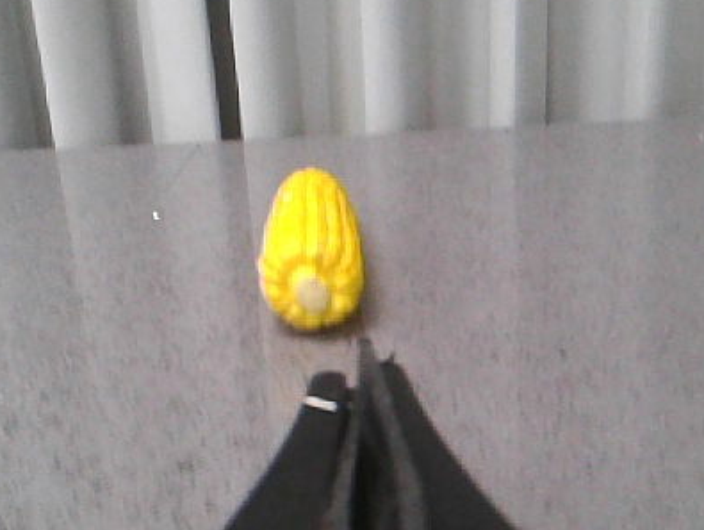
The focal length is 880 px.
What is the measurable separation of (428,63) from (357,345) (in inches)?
16.85

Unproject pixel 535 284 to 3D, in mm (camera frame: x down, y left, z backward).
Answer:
(10, -95, -458)

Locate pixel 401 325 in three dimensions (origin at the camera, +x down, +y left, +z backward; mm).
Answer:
(29, -24, -421)

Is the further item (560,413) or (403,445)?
(560,413)

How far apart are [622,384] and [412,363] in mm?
87

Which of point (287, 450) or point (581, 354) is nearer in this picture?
point (287, 450)

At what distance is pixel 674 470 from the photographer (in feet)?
1.01

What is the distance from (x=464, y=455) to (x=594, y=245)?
0.22 m

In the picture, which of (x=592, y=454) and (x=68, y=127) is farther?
(x=68, y=127)

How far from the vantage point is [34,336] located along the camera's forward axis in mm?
433

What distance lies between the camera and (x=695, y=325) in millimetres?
406

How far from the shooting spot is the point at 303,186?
487 millimetres

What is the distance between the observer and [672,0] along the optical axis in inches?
29.21

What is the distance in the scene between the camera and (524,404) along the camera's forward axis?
1.154ft

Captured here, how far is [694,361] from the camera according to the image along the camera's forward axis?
0.38 metres

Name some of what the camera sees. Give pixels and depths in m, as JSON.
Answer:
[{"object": "corn", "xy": [312, 245], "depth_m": 0.405}]

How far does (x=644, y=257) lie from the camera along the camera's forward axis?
19.01 inches

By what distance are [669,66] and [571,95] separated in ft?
0.28
